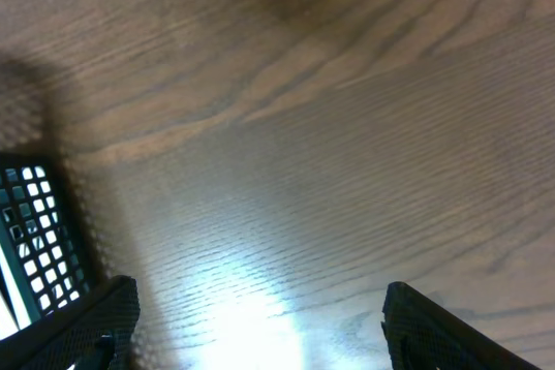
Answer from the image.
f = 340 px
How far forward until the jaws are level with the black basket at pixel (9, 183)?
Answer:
About 12.3 centimetres.
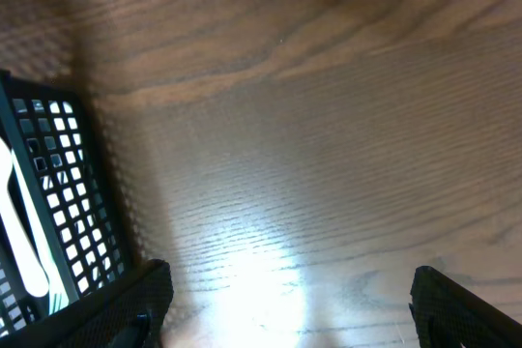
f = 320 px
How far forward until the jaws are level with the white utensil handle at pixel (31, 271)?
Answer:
About 14.0 centimetres.
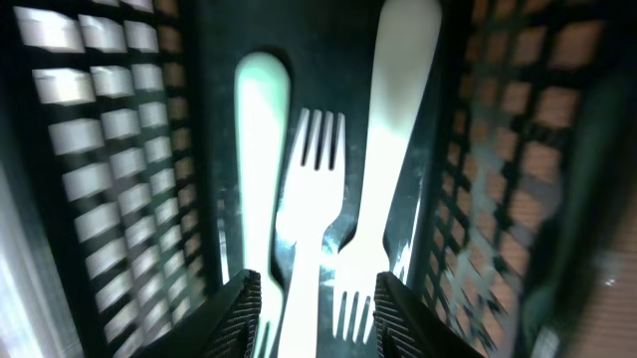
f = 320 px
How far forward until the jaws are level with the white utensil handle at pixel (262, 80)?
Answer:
About 6.3 centimetres.
